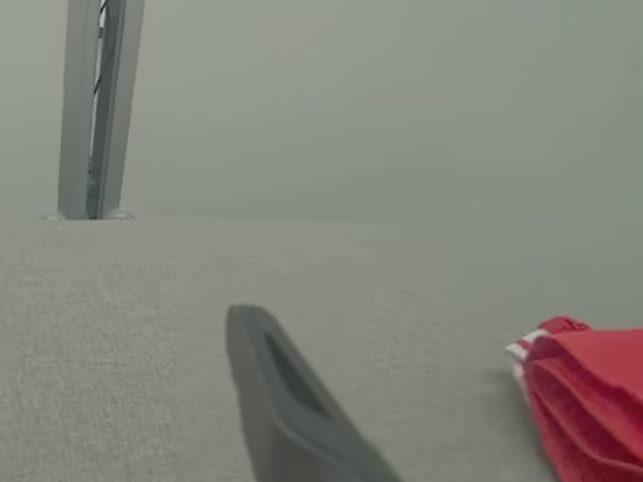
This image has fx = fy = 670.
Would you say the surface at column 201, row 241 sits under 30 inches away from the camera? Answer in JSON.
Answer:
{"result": true}
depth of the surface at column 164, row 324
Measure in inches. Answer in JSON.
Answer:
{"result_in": 12.1}
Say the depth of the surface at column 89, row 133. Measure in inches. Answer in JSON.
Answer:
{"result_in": 25.9}
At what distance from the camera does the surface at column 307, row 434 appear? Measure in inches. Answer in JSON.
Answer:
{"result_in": 3.2}
